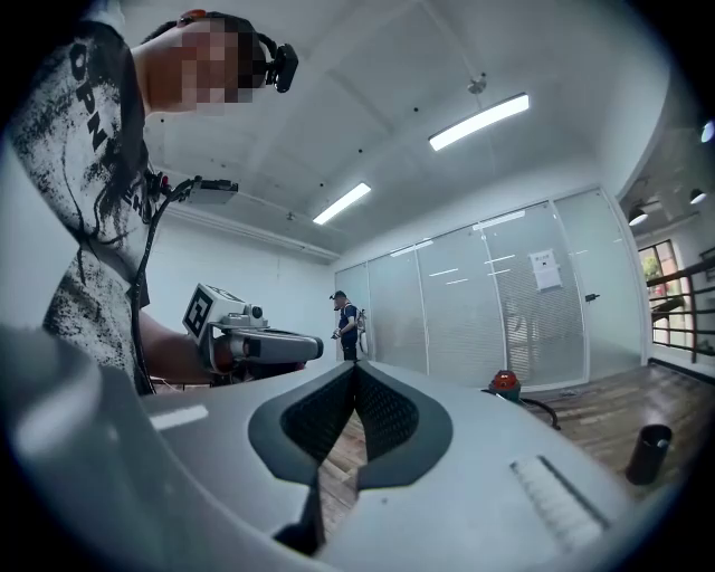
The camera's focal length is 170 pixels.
Input: How far does the camera sit from the surface at (459, 324)?
(A) 1.08 m
(B) 0.55 m
(C) 2.12 m
Output: C
Input: whats closer to the camera the surface at (512, 316) or the surface at (363, 223)
(A) the surface at (512, 316)
(B) the surface at (363, 223)
Output: A
Input: How much is the distance from the surface at (512, 316) to the surface at (360, 278)?
(A) 2.67 m
(B) 1.82 m
Output: A
Input: I want to know how far the surface at (435, 192) is from the camera.
(A) 2.56 m
(B) 1.19 m
Output: A
Input: Next: the surface at (444, 216) or the surface at (360, 278), which is closer to the camera?
(A) the surface at (444, 216)
(B) the surface at (360, 278)
Output: A
Input: Camera-to-surface at (231, 269) range?
(A) 1.39 m
(B) 0.73 m
(C) 0.38 m
(D) 2.65 m
Output: D
Input: distance the surface at (459, 324) and the surface at (231, 269)
(A) 3.85 m
(B) 14.58 m
(C) 28.37 m
(D) 7.50 m
Output: A
